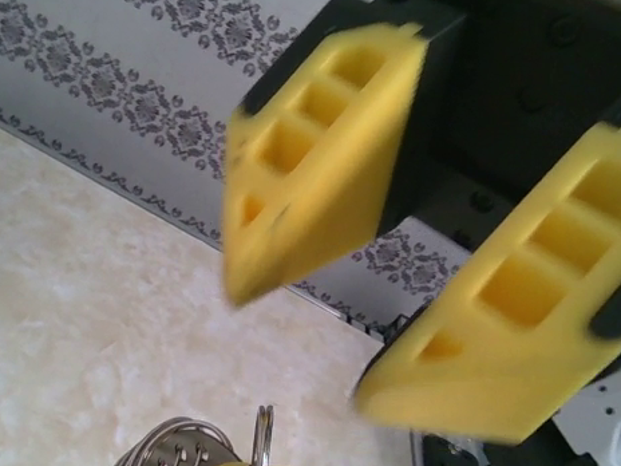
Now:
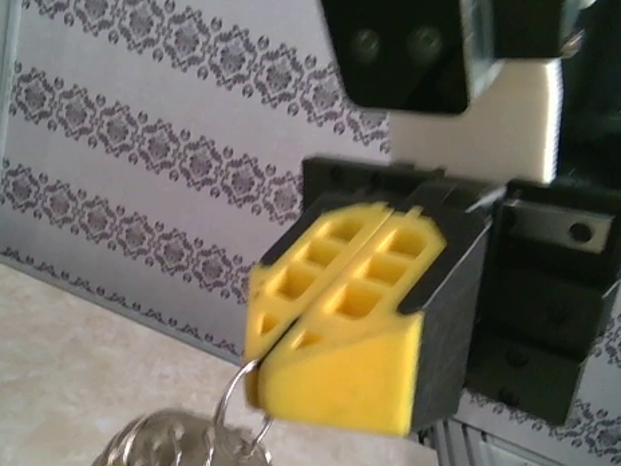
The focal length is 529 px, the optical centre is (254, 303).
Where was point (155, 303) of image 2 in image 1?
[120, 166]
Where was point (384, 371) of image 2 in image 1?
moved
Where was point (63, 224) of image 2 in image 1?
[16, 56]
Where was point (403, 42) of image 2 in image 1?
moved
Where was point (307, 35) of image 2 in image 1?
out of view
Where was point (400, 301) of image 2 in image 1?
moved
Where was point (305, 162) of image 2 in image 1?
moved
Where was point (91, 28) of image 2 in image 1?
out of view
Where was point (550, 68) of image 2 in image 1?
out of view
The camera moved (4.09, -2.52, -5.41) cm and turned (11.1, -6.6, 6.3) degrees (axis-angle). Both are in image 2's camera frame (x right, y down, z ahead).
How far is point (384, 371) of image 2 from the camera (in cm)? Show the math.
Same point in image 1: it moved, so can't triangulate
Depth by eye ≈ 12.0 cm
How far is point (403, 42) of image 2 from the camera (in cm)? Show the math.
Same point in image 1: it moved, so can't triangulate
Depth by eye ≈ 13.7 cm
